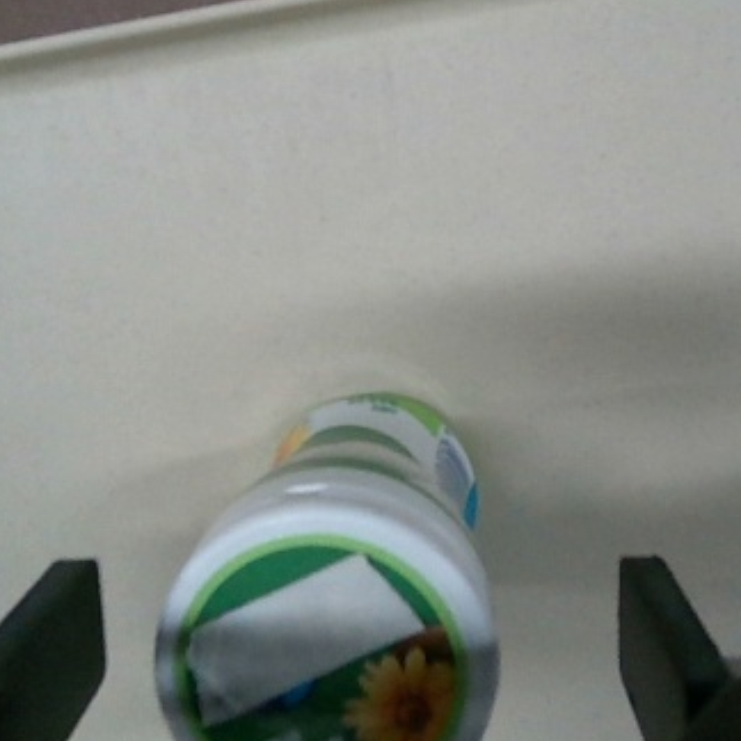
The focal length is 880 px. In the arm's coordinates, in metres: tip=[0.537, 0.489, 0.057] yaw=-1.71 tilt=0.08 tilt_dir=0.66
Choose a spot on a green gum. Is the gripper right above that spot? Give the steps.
Green gum: pixel (325, 666)
Spot straight below the gripper: (364, 564)
Error right in the image ≈ -0.004 m
Error up in the image ≈ -0.008 m
Image right, in the arm's axes = (cos(yaw), sin(yaw)) = (cos(-1.71), sin(-1.71)) = (-0.139, -0.990)
Image up, in the arm's axes = (-sin(yaw), cos(yaw)) = (0.990, -0.139)
Move = error right × image right + error up × image up = -0.004 × (-0.139, -0.990) + (-0.008) × (0.990, -0.139) = (-0.007, 0.005) m
Target = tip + move = (0.537, 0.489) + (-0.007, 0.005) = (0.530, 0.494) m
Distance to move = √((-0.007)² + 0.005²) = 0.009 m
Lined up (within 0.02 m)? 0.009 < 0.02, so yes
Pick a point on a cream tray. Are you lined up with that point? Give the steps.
Cream tray: pixel (705, 238)
Spot straight below the gripper: (364, 564)
Error right in the image ≈ 0.075 m
Error up in the image ≈ 0.053 m
Image right, in the arm's axes = (cos(yaw), sin(yaw)) = (cos(-1.71), sin(-1.71)) = (-0.139, -0.990)
Image up, in the arm's axes = (-sin(yaw), cos(yaw)) = (0.990, -0.139)
Move = error right × image right + error up × image up = 0.075 × (-0.139, -0.990) + 0.053 × (0.990, -0.139) = (0.042, -0.082) m
Target = tip + move = (0.537, 0.489) + (0.042, -0.082) = (0.579, 0.407) m
Distance to move = √(0.042² + (-0.082)²) = 0.092 m
Lined up (within 0.02 m)? 0.092 ≥ 0.02, so no
